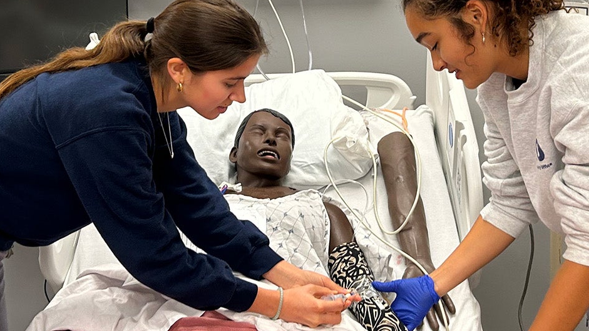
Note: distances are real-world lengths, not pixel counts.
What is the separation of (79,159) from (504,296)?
2.10 metres

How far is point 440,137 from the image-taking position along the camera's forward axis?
273 centimetres

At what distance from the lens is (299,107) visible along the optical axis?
8.90 feet

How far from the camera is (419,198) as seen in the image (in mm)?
2522

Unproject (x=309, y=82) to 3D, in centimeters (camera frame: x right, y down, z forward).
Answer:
(5, -28, 277)

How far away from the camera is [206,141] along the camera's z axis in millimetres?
2723

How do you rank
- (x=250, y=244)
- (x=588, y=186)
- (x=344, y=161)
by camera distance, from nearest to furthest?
(x=588, y=186) < (x=250, y=244) < (x=344, y=161)

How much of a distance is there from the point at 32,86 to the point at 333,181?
1182 mm

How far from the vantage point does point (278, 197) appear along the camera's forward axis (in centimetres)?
242

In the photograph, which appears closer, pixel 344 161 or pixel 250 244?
pixel 250 244

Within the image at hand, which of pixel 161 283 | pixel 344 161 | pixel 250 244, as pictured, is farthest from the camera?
pixel 344 161

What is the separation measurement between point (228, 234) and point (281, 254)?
1.05 feet

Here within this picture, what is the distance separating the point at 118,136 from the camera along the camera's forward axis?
1.48 m

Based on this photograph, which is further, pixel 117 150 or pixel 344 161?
pixel 344 161

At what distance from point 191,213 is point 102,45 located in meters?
0.44

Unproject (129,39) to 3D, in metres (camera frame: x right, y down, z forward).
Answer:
(-0.32, -0.24, 1.60)

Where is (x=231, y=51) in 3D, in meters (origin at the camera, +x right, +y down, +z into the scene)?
(-0.12, -0.21, 1.55)

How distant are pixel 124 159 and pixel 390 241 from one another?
112 centimetres

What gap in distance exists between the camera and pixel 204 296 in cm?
164

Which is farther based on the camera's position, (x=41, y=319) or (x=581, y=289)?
(x=41, y=319)

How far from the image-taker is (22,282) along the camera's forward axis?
3280mm

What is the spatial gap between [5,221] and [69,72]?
35 centimetres

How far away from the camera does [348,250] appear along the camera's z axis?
2266 millimetres
